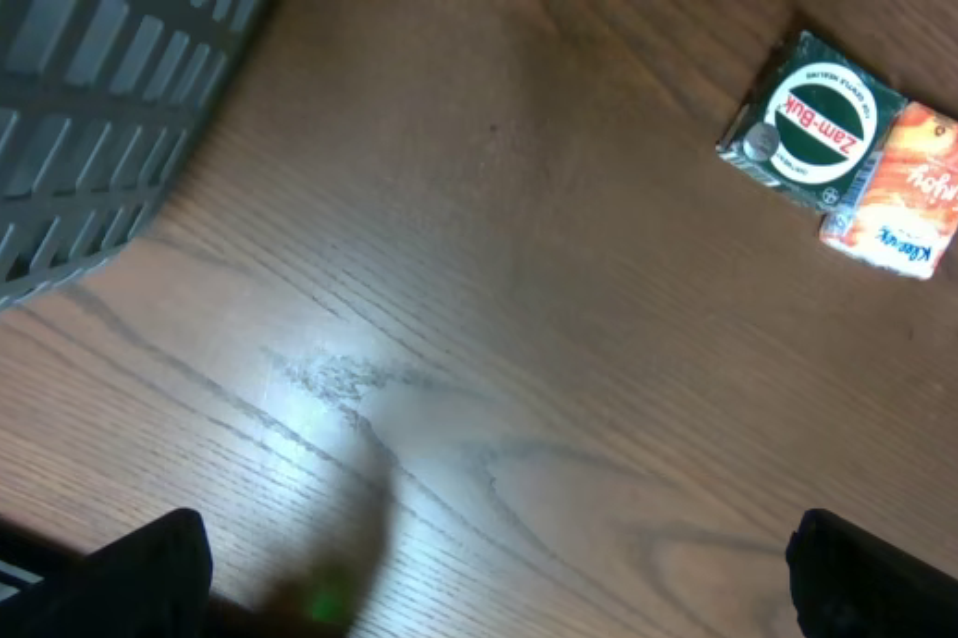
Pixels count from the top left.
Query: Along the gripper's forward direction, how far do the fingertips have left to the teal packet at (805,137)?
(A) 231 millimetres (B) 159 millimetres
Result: (A)
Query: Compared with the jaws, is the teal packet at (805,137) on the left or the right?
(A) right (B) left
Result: (A)
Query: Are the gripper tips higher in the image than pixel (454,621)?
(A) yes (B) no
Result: (A)
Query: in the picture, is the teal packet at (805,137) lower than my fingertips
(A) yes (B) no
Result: (B)
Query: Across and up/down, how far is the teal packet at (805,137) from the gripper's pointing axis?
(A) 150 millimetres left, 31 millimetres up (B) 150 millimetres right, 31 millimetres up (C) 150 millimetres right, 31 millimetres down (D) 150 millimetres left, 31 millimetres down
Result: (B)
